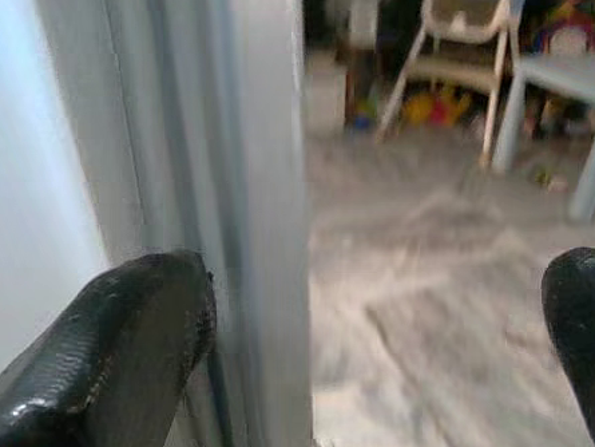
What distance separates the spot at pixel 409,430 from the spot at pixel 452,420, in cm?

about 9.5 cm

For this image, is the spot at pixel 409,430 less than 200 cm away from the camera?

yes

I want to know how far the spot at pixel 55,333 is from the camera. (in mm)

about 71 mm

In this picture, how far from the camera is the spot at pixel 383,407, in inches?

about 44.9 in

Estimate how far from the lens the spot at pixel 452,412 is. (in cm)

about 111.9 cm

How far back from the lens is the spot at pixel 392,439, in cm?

about 107.4 cm

